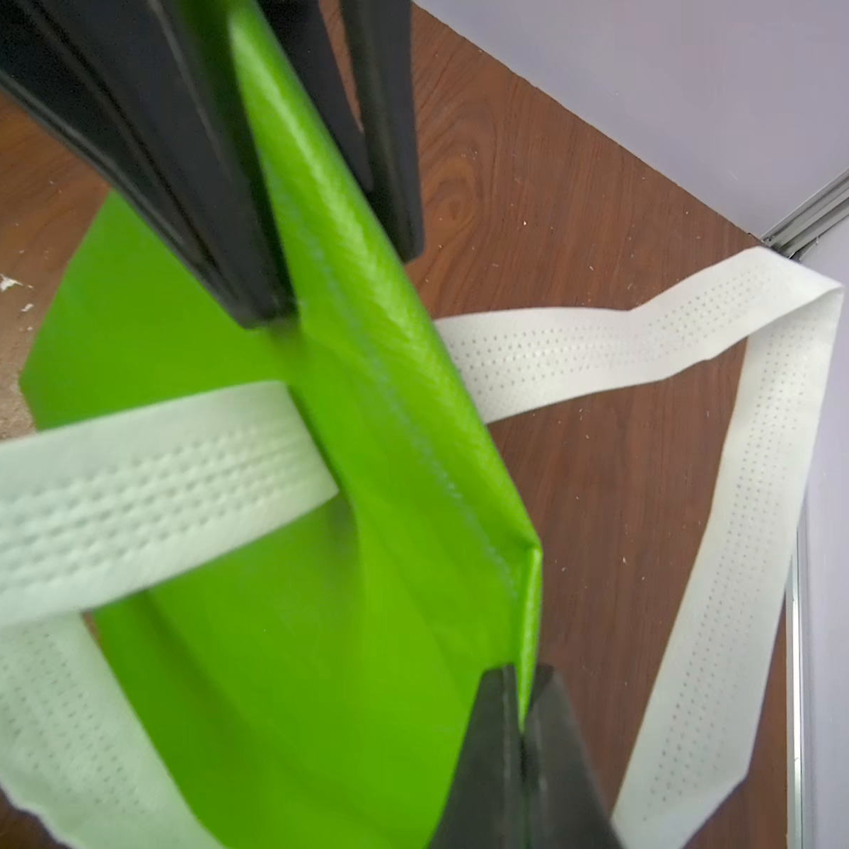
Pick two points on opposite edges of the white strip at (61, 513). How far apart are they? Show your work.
Actual size ~ 2.4 cm
Endpoints: (43, 432), (84, 609)
Size in pixels = sqrt((84 - 43)**2 + (609 - 432)**2) = 182 px
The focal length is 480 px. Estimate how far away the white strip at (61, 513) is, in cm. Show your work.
Distance from the camera = focal length * actual size / size in pixels = 480 * 2.4 / 182 = 6.3 cm
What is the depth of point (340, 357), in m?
0.081
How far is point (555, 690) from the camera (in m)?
0.077
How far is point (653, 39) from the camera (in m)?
0.474
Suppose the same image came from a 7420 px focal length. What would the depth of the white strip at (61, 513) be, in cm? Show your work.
Distance from the camera = focal length * actual size / size in pixels = 7420 * 2.4 / 182 = 97.8 cm
